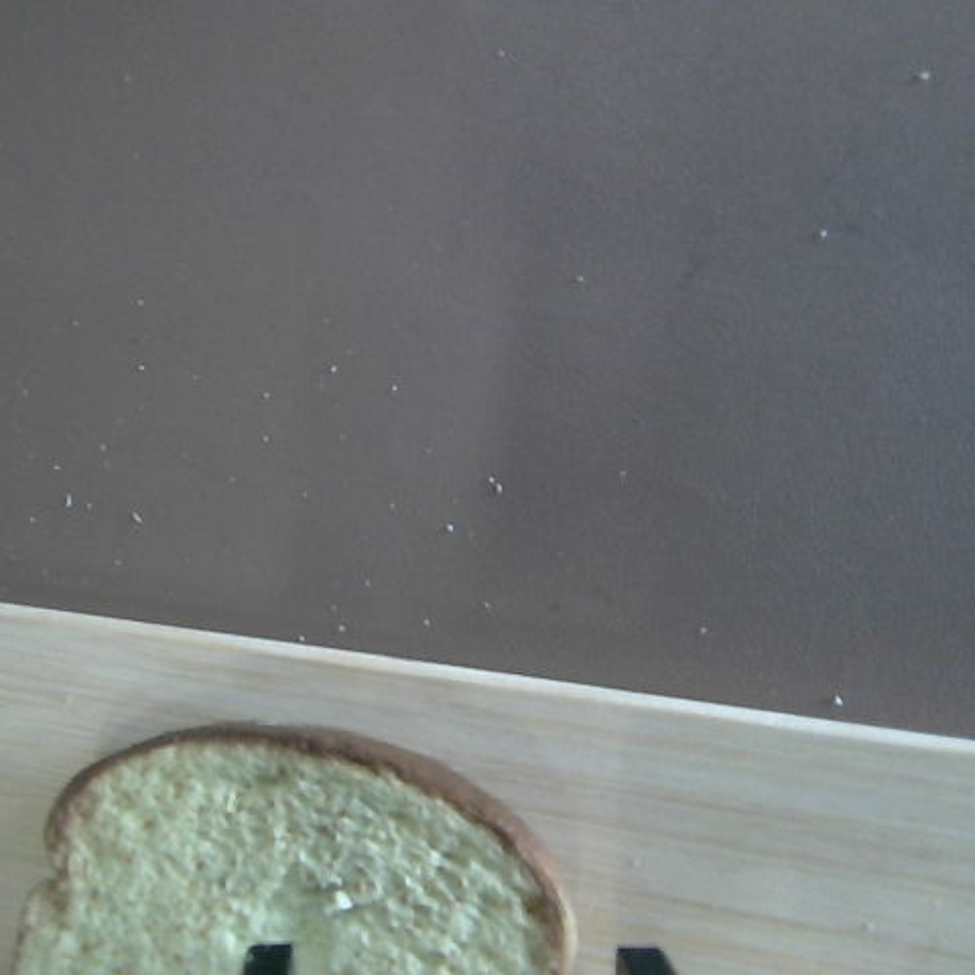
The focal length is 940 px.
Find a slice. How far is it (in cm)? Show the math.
Position in the image: (216, 841)
Edge pixels: (49, 850), (541, 850)
Apparent size = 541 - 49 = 492 px
Physical size ≈ 9.7 cm
Depth = focal length * physical size / apparent size = 940 * 9.7 / 492 = 18.5 cm
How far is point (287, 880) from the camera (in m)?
0.18
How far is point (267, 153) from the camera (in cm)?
23.5
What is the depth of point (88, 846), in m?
0.19
